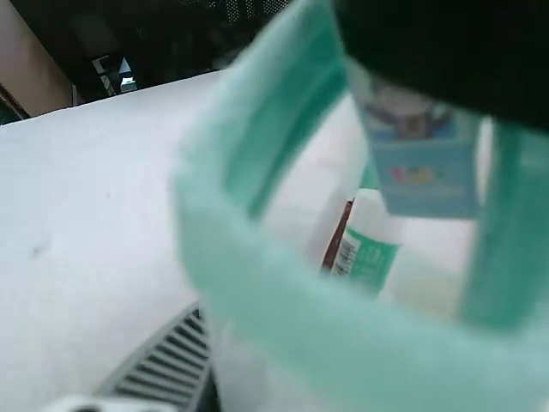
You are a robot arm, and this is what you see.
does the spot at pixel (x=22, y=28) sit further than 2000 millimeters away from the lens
No.
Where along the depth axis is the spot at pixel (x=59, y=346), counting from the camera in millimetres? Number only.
259
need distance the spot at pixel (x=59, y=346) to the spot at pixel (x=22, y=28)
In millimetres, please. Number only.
1098
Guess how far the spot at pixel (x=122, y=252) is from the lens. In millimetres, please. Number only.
305
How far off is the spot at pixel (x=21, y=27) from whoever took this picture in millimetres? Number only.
1027
